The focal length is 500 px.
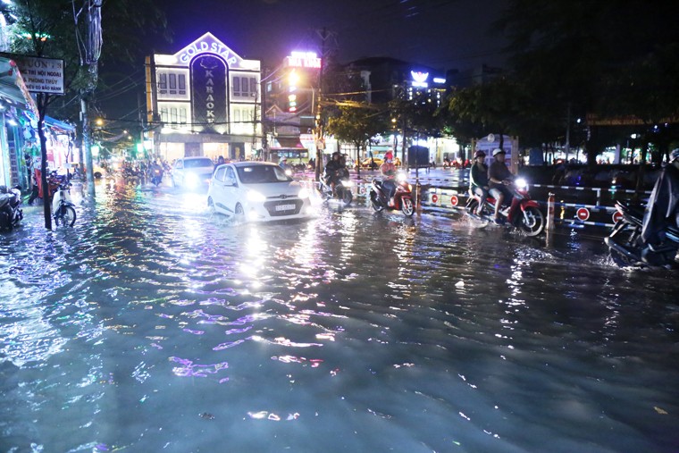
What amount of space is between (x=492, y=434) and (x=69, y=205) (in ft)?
42.5

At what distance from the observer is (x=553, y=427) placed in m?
3.43

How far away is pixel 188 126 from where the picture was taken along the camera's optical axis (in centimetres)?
6781

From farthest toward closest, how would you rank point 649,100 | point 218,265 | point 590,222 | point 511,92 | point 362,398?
point 511,92
point 649,100
point 590,222
point 218,265
point 362,398

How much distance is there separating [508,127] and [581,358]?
2209 centimetres

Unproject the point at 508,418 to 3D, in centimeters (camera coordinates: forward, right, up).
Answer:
(353, 119, -135)

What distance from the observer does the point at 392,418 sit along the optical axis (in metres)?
3.52

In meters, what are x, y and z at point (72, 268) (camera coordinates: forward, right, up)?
(8.33, -4.42, -0.70)

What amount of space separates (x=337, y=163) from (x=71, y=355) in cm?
1617

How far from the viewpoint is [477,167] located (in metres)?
13.0

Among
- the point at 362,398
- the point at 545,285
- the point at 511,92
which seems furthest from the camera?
the point at 511,92

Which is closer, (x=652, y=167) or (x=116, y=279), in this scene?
(x=116, y=279)

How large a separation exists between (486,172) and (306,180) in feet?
75.3

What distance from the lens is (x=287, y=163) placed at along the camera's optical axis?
6141 centimetres

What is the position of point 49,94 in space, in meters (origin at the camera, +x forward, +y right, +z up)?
(12.13, -7.00, 3.19)

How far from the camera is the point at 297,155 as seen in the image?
7200 cm

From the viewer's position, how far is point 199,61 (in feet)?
221

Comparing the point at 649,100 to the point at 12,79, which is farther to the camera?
the point at 649,100

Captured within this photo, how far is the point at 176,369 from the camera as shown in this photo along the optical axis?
4324 millimetres

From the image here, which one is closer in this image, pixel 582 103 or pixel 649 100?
pixel 649 100

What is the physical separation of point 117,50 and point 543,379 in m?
21.0

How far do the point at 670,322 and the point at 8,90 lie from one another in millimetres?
14854

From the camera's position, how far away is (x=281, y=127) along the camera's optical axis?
232 feet
